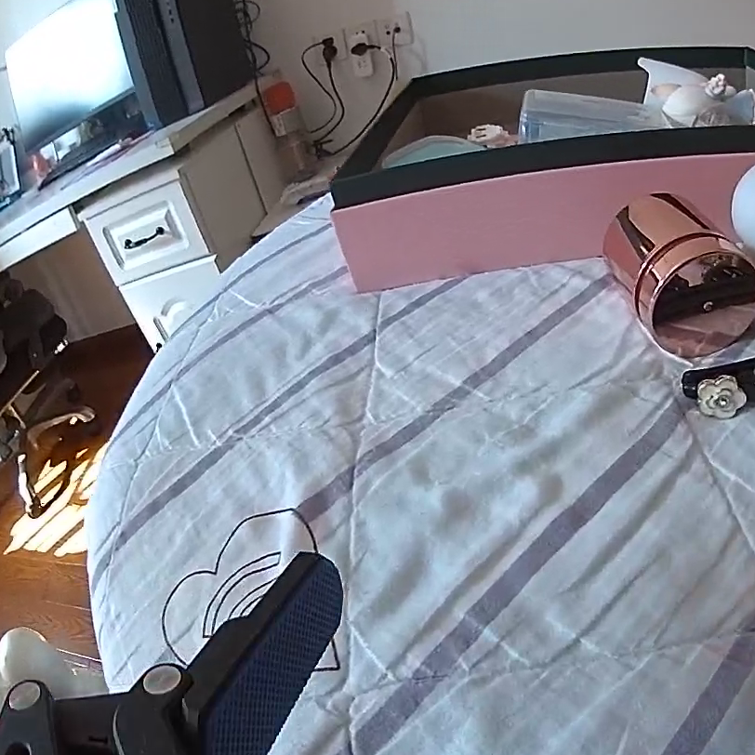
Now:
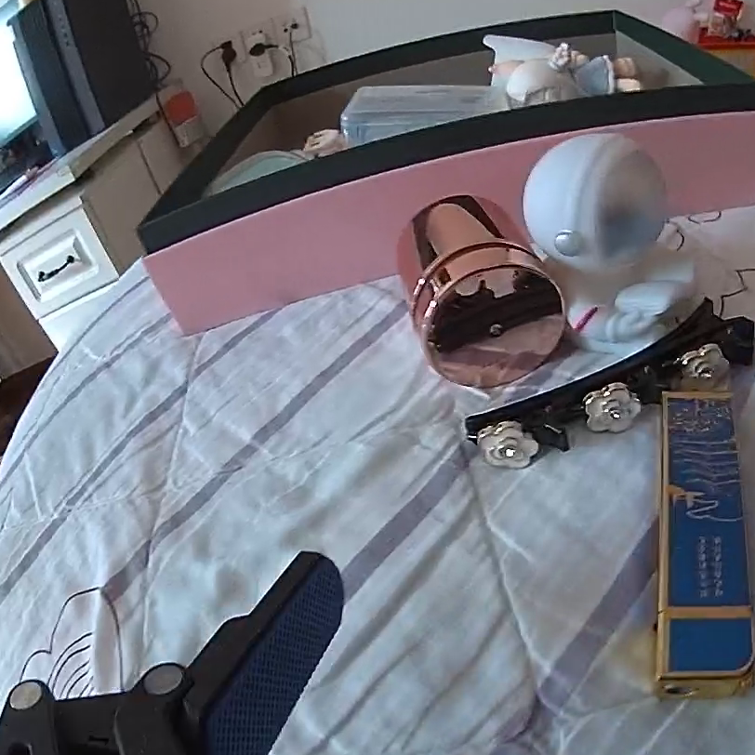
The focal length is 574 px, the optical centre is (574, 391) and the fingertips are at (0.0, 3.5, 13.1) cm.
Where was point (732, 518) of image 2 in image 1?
out of view
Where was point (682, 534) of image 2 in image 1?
out of view
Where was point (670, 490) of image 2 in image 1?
out of view
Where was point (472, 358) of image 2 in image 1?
[670, 333]
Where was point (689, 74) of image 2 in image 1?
out of view
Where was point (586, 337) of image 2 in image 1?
out of view
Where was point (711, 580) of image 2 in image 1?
out of view
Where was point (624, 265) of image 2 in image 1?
out of view
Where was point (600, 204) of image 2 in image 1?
out of view
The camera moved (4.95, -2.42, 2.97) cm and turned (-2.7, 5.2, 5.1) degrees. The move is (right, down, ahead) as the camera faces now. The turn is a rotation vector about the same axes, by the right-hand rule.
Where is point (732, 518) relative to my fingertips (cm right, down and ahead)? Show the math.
Match in image 1: out of view, so can't triangulate
Depth by eye ~ 12.4 cm
Right of the camera ~ 3.6 cm
Down from the camera ~ 2.9 cm
From the fingertips = (right, down, depth) - fingertips = (3.6, 2.9, 12.4) - (0.0, 3.5, 13.1) = (3.6, -0.6, -0.7) cm
Would the fingertips close on that exact spot? maybe
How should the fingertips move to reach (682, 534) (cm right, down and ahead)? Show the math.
Match in image 1: out of view, so can't triangulate
Depth by eye ~ 12.3 cm
Right of the camera ~ 2.4 cm
Down from the camera ~ 3.2 cm
From the fingertips = (right, down, depth) - fingertips = (2.4, 3.2, 12.3) - (0.0, 3.5, 13.1) = (2.4, -0.3, -0.8) cm
Would the fingertips close on that exact spot? maybe
